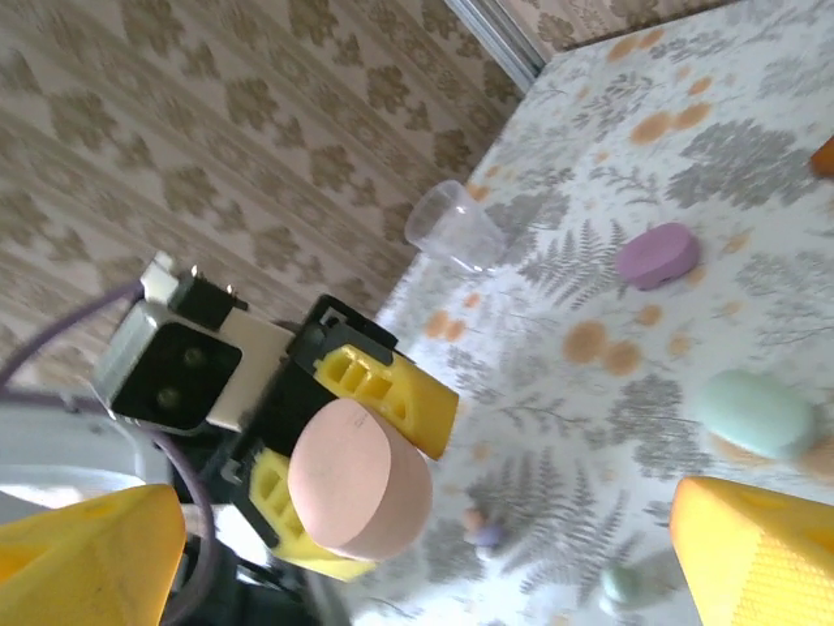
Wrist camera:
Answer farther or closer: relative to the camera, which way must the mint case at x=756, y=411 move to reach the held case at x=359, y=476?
closer
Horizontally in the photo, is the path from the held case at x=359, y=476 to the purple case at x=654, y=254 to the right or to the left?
right
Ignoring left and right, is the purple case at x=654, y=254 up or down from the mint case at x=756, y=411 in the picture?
up
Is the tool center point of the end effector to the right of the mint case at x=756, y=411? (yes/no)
no
